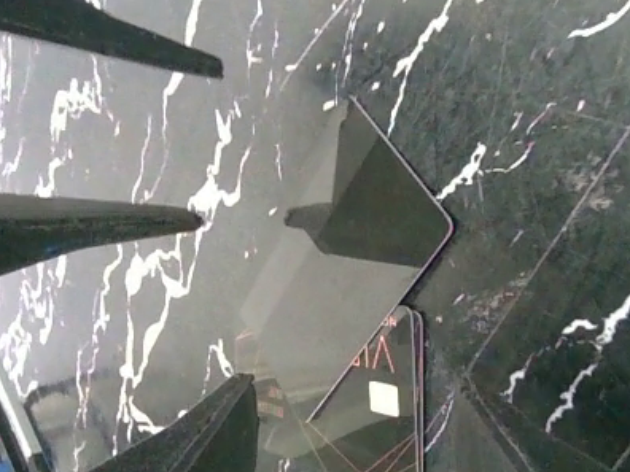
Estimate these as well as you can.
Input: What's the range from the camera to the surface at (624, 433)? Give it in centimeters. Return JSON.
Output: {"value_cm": 13}
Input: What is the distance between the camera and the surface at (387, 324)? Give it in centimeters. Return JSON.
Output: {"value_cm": 19}
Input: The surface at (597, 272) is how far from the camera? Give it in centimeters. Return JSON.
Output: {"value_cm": 14}
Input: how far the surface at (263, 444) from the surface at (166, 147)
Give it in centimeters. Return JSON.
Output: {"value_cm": 12}
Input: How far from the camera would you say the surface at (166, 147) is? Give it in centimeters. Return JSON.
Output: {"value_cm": 28}
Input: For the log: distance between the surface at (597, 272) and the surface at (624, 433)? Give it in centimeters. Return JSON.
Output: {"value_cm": 3}
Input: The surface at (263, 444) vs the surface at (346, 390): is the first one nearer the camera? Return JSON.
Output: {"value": false}
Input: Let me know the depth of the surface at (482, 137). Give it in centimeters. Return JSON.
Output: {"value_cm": 16}
